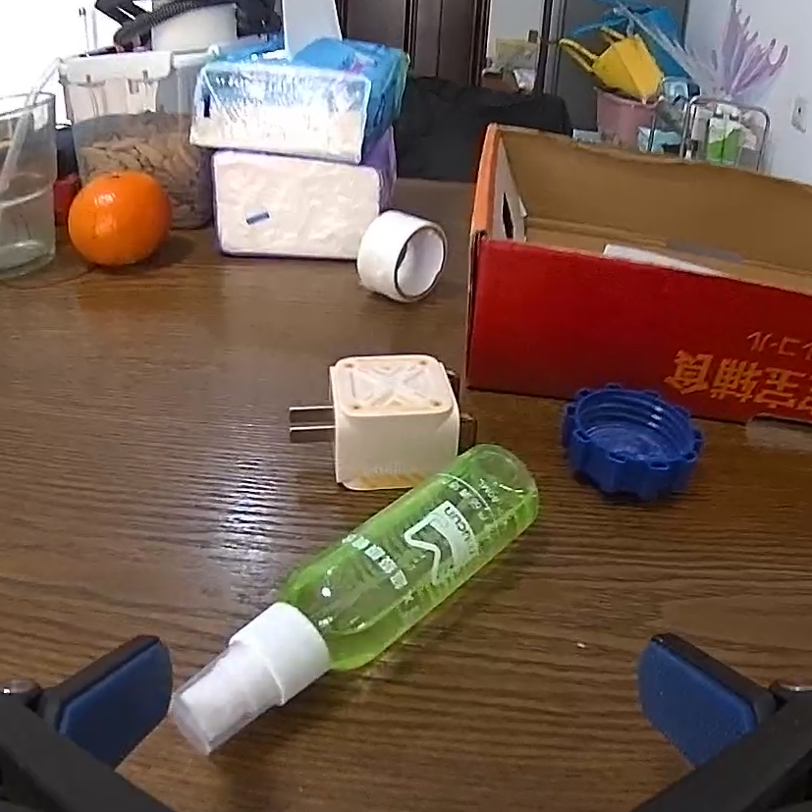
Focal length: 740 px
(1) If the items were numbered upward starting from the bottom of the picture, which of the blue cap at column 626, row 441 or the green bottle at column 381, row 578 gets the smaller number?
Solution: the green bottle
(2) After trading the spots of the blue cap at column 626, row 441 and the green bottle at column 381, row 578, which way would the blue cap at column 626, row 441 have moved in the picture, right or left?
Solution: left
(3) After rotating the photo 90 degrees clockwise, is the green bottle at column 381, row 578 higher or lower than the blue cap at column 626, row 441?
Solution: higher
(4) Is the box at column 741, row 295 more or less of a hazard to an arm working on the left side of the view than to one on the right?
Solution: less
